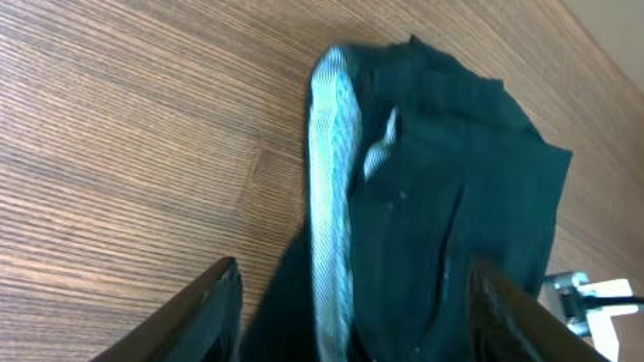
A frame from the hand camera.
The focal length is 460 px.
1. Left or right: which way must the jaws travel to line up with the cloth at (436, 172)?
right
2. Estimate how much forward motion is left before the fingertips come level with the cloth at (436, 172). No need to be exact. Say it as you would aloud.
eighteen centimetres
